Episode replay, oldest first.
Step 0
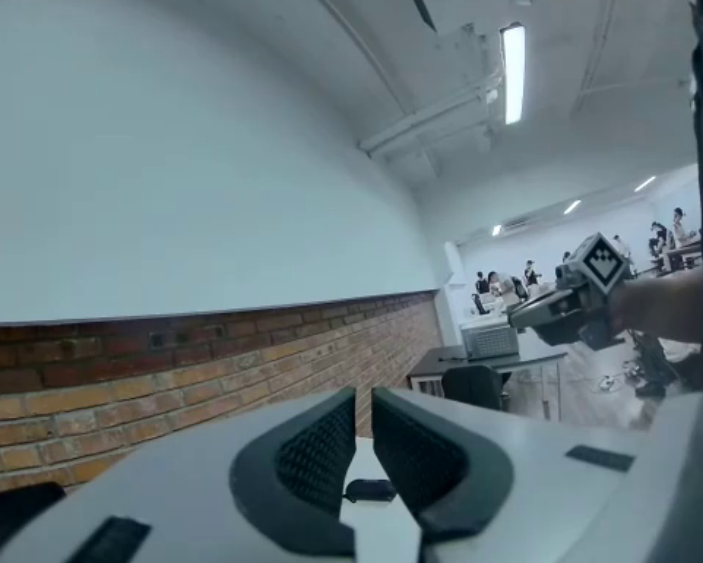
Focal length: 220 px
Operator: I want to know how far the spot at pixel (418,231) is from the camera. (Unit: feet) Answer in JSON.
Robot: {"value_ft": 9.3}
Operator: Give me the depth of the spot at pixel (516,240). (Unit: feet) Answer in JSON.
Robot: {"value_ft": 16.4}
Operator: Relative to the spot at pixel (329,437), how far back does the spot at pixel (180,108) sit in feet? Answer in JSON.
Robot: {"value_ft": 1.4}
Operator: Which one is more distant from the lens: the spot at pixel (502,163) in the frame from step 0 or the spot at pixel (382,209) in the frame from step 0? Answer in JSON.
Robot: {"value": "spot at pixel (502,163) in the frame from step 0"}
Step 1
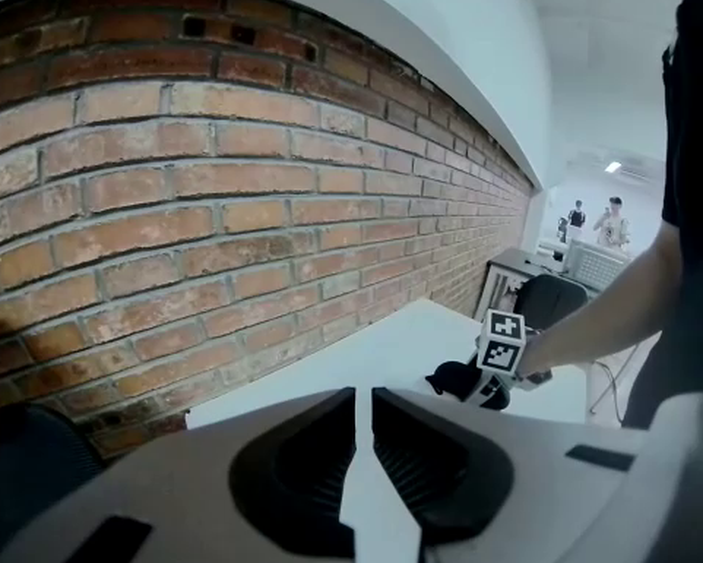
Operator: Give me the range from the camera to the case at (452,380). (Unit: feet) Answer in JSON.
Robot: {"value_ft": 1.4}
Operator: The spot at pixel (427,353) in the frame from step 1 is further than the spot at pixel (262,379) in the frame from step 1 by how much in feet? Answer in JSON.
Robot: {"value_ft": 0.4}
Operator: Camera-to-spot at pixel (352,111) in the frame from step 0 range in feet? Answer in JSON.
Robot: {"value_ft": 5.9}
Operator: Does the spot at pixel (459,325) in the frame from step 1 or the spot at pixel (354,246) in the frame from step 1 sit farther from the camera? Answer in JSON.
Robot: {"value": "spot at pixel (459,325) in the frame from step 1"}
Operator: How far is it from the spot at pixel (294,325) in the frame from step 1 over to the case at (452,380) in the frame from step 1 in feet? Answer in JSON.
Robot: {"value_ft": 1.2}
